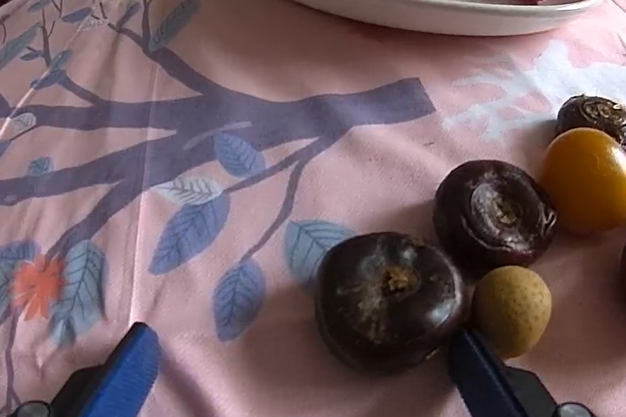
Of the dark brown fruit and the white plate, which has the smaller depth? The dark brown fruit
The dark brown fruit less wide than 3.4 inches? Yes
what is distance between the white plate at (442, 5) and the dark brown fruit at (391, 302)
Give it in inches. 5 inches
